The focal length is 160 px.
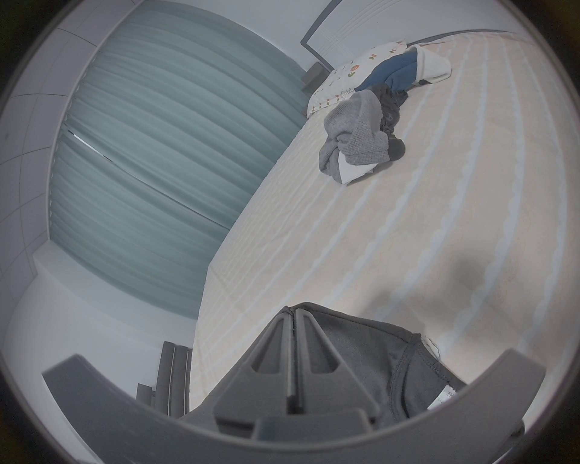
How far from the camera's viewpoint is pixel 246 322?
394 mm

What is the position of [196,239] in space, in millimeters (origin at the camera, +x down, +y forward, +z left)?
(78, 1477, 970)

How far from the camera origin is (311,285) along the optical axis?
0.285 meters

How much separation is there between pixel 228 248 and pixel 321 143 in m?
0.813

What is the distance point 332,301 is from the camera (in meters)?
0.231

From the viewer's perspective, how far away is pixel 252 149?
1273mm

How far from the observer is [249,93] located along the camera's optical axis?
3.447 feet

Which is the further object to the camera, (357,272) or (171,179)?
(171,179)

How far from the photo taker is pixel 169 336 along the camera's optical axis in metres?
1.515

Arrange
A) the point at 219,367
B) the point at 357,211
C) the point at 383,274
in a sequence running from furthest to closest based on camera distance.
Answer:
the point at 219,367 > the point at 357,211 > the point at 383,274

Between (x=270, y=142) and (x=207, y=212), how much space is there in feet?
2.880

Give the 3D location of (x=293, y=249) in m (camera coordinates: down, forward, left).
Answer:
(0.045, 0.387, -0.009)

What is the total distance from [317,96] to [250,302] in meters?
1.208

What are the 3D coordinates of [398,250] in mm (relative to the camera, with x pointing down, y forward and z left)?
(26, 186, -148)

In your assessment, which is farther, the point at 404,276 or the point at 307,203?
the point at 307,203

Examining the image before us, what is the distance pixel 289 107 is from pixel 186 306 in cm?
271.5

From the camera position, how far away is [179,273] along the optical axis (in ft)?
5.206

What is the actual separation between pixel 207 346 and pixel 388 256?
0.763 m

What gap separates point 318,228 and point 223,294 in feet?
1.816

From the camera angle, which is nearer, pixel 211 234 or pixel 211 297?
pixel 211 297

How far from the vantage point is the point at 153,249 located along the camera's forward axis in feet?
4.485

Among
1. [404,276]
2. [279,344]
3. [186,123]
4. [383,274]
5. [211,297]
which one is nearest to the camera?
[279,344]

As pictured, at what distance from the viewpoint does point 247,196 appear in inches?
56.41
